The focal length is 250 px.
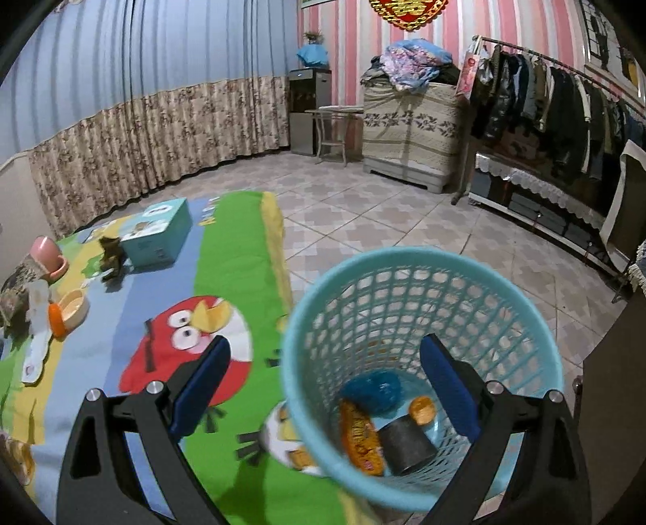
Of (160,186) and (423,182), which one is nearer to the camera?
(423,182)

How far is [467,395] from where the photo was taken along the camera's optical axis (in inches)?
2.53

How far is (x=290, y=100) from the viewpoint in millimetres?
2412

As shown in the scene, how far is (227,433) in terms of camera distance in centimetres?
12.9

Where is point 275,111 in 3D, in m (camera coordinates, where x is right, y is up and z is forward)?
(-0.557, 1.788, 2.454)

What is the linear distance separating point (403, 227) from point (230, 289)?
123.3 cm

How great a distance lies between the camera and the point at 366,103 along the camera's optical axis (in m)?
1.729

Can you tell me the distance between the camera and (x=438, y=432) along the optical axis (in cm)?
28.9

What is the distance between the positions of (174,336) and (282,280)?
13.5 centimetres

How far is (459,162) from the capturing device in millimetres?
1701

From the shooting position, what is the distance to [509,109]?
991 millimetres

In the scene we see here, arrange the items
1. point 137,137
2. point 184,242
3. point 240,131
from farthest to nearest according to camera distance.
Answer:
point 240,131 → point 137,137 → point 184,242

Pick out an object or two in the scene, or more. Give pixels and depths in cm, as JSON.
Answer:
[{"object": "orange wrapper", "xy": [359, 437], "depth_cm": 28.2}, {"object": "basket", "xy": [306, 318], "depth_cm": 19.5}, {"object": "mat", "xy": [226, 258], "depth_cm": 28.2}, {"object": "teal box", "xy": [160, 234], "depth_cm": 25.1}]

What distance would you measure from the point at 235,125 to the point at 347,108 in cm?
119.1

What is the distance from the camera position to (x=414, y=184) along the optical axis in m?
1.910

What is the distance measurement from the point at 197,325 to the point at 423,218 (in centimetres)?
145.7

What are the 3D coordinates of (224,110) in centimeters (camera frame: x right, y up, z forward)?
(-103.6, 161.0, 207.0)

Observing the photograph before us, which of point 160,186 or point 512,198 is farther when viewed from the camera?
point 160,186
